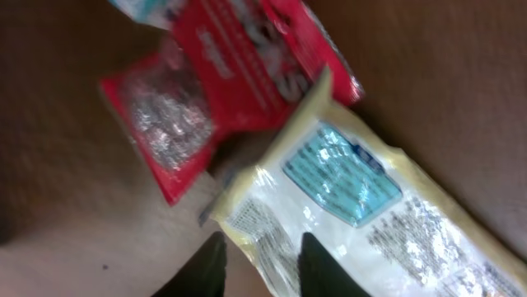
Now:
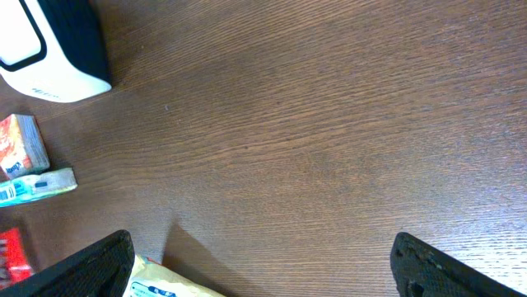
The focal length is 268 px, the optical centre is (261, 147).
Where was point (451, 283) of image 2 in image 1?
on the gripper
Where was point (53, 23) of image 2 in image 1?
out of view
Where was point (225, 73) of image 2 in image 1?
out of view
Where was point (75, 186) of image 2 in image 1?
out of view
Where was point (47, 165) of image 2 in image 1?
out of view
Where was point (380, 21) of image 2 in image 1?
out of view
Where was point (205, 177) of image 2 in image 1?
out of view
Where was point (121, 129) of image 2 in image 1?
out of view
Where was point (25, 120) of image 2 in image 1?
out of view
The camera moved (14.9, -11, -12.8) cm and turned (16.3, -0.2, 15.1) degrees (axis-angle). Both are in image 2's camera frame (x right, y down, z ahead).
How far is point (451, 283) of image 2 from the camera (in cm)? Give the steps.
Same point in image 1: it moves with the camera, so can't triangulate
Estimated depth ≈ 6.6 cm
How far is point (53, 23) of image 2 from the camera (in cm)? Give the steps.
Same point in image 1: out of view, so can't triangulate
Estimated depth ≈ 24.2 cm
